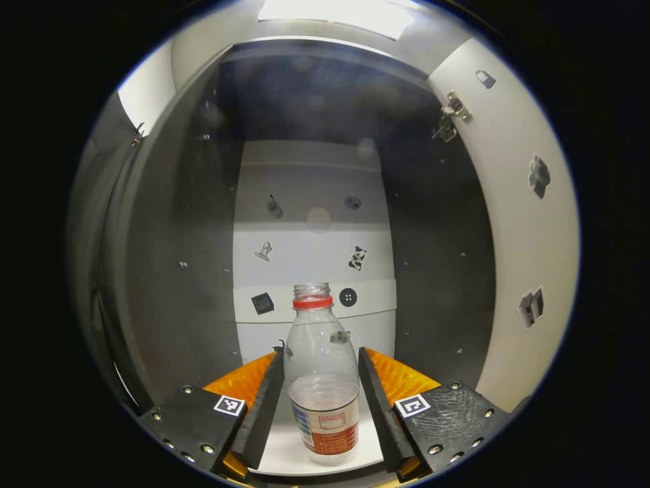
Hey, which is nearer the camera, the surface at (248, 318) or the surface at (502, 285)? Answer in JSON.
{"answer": "surface at (502, 285)"}
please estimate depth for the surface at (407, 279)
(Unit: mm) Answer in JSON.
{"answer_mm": 398}
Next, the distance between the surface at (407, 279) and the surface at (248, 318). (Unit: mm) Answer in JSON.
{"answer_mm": 316}
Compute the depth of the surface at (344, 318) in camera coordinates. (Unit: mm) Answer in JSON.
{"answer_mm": 405}
